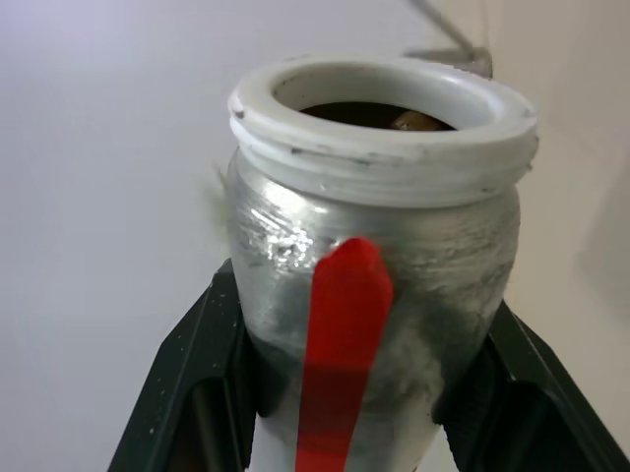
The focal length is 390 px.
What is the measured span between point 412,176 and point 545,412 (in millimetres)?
42

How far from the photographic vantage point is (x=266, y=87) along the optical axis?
0.06 m

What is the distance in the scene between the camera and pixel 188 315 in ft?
0.22

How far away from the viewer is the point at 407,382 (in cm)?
6.0

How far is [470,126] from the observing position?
6.2cm

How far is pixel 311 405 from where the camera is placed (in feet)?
0.20

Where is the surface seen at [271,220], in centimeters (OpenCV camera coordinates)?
(-0.6, -0.2, 5.6)

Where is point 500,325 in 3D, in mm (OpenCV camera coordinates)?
(32, 15, 67)

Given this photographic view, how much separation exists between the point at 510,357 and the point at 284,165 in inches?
1.82

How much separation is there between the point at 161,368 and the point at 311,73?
54 mm

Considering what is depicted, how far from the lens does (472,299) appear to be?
5.8 centimetres

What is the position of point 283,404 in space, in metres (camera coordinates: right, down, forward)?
(-0.005, 0.028, 0.065)

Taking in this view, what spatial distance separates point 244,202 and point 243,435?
0.04 m

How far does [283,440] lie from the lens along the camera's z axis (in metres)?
0.07

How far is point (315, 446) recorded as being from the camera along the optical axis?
0.07 m

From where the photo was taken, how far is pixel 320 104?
0.222ft

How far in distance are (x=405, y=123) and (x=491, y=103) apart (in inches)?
0.55

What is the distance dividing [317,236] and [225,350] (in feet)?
0.08
